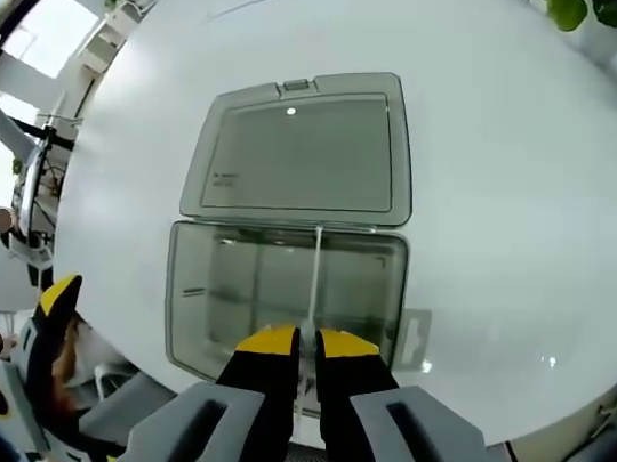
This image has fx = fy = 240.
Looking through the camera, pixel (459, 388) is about 13.1 cm away.
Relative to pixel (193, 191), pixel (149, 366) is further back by 4.2 cm.
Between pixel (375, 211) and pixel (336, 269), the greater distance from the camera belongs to pixel (336, 269).
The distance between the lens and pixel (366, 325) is 16.0 cm.
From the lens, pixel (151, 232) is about 23.6 cm away.
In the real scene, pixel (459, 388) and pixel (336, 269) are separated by 14.4 cm, point to point.
